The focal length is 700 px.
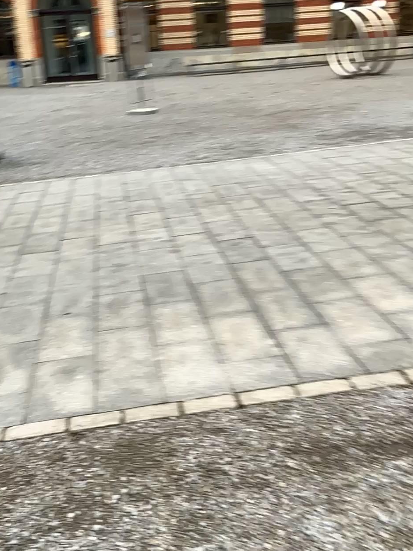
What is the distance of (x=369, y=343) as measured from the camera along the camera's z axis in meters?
3.38

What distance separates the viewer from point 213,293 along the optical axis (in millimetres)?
4187

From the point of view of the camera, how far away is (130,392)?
3.11 meters

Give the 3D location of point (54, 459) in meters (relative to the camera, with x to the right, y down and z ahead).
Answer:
(-0.57, 0.69, 2.67)

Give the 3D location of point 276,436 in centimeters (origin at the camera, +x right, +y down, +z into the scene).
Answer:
(27, 61, 271)

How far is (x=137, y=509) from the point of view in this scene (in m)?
2.34

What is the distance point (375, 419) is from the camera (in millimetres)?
2759

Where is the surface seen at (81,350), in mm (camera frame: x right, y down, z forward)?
(-640, 380, 3589)

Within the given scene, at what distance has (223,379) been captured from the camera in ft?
10.3

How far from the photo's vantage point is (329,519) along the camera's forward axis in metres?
2.22

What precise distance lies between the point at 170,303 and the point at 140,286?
14.7 inches

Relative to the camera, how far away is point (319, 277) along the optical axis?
431 centimetres

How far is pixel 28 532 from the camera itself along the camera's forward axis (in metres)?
2.27
